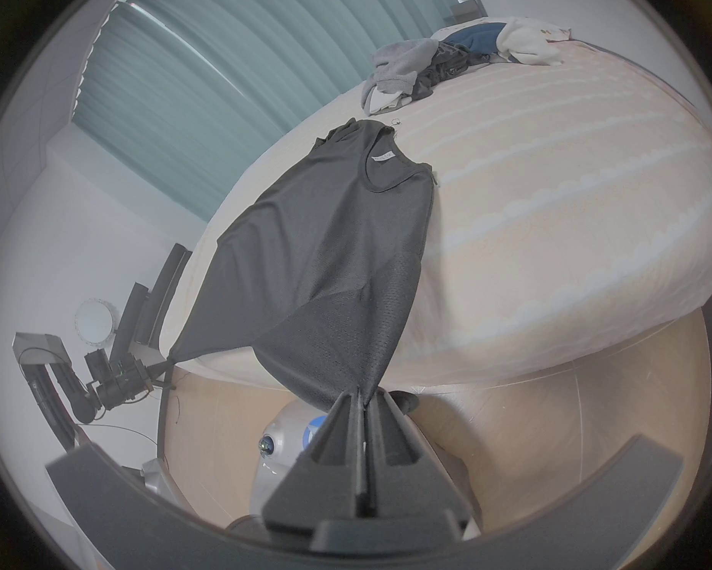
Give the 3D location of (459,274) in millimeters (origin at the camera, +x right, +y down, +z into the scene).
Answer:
(76, -8, 135)

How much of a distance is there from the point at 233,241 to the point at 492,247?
54.7cm

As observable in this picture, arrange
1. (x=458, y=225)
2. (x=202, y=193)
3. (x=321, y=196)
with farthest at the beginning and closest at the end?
1. (x=202, y=193)
2. (x=321, y=196)
3. (x=458, y=225)

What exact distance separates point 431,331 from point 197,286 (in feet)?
2.30

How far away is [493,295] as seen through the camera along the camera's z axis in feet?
0.39

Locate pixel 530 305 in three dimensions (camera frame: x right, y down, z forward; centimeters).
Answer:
(11.6, 1.3, 10.4)

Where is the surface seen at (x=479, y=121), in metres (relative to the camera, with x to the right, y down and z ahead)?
(0.167, -0.222, 0.193)

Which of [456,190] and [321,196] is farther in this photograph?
[321,196]

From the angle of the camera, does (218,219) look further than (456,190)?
Yes

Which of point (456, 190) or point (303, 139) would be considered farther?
point (303, 139)

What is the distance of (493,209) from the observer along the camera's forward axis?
0.450 feet

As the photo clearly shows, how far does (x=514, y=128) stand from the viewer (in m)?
0.16

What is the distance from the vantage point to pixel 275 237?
0.32 meters

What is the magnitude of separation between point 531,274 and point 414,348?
0.329ft

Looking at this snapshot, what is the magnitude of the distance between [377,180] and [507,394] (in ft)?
1.69

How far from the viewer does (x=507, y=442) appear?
293 millimetres

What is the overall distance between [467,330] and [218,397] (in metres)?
1.46

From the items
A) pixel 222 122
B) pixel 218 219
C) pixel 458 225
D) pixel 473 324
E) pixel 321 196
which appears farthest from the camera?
pixel 222 122

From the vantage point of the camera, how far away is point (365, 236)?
0.670 ft

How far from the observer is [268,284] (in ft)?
0.89

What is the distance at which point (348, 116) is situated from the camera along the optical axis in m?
0.49

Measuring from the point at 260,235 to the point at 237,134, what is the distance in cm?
179.1

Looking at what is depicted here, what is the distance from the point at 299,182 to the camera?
0.37 meters
